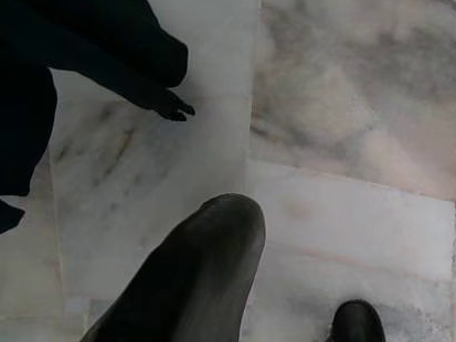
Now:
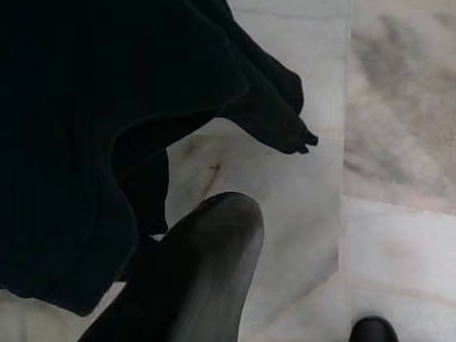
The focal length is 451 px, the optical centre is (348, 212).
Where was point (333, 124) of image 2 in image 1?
[242, 90]
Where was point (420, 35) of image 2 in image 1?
[326, 5]
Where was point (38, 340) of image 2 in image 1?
out of view
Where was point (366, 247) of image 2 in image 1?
[268, 209]
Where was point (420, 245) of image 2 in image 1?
[319, 206]
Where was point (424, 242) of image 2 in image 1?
[323, 203]
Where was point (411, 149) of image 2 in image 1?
[314, 114]
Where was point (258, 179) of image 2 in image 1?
[169, 143]
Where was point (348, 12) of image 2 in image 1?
out of view
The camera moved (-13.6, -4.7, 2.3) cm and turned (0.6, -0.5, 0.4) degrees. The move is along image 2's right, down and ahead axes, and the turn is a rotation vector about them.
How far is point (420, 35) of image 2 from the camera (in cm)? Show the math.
In image 1: (326, 5)
Lens distortion: small
With the camera's turn undone = (326, 5) rotated by (-0.6, 0.5, -0.4) degrees = (329, 11)
Parallax in x = 329 − 420 = -91 px
Pixels from centre = 329 − 348 = -19 px
Depth = (focal length × move right − pixels from centre × move ahead) / parallax = (451 × (-13.6) − (-19) × 2.3) / (-91) = (-6133.6 − (-43.7)) / (-91) = -6089.9 / (-91) = 66.9 cm
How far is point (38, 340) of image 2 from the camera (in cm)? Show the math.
In image 1: out of view, so can't triangulate
Depth by eye ≈ 68.6 cm
